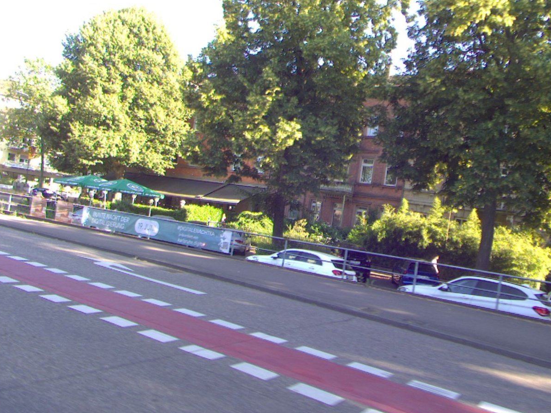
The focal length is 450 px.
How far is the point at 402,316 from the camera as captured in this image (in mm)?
8277

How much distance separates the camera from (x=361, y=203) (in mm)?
35414

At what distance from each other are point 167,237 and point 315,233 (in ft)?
64.0

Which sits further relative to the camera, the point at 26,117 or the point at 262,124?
the point at 26,117

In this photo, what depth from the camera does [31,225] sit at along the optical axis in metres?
18.5

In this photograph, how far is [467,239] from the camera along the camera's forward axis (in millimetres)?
24176

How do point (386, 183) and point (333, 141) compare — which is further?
point (386, 183)

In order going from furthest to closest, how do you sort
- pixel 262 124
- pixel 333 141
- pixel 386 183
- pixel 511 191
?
1. pixel 386 183
2. pixel 333 141
3. pixel 262 124
4. pixel 511 191

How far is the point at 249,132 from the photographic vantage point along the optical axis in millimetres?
18786

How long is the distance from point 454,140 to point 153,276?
37.8 ft

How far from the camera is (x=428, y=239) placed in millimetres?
24894

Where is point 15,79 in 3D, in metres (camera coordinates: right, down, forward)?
(-29.95, -14.12, 56.58)

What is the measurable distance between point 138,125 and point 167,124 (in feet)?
8.03

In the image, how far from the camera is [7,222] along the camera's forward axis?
1820 cm

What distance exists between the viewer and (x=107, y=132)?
39.4 m

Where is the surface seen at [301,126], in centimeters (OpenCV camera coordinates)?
(112, -318, 1888)

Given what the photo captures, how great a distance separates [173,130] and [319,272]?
3083 cm

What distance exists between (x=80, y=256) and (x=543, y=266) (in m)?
21.1

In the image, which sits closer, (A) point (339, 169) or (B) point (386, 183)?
(A) point (339, 169)

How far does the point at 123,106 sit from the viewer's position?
40.0 meters

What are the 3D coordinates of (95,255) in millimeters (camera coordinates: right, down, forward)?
(-4756, 1265, 12579)

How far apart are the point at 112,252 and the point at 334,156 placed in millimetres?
10012

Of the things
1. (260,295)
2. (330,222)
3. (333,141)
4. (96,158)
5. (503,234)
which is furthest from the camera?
(96,158)
